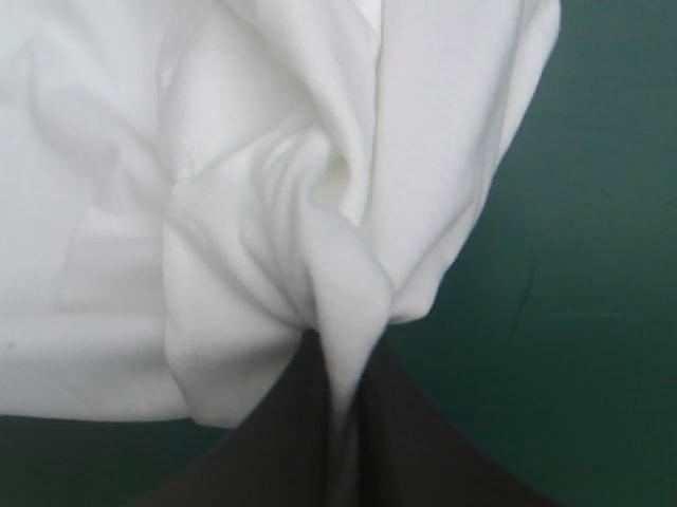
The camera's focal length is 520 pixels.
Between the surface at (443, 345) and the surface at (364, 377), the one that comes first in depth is the surface at (364, 377).
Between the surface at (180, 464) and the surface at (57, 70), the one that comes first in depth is the surface at (57, 70).
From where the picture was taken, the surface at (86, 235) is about 214 mm away.
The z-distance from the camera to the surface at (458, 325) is 231 mm.
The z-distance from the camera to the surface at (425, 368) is 237 mm.
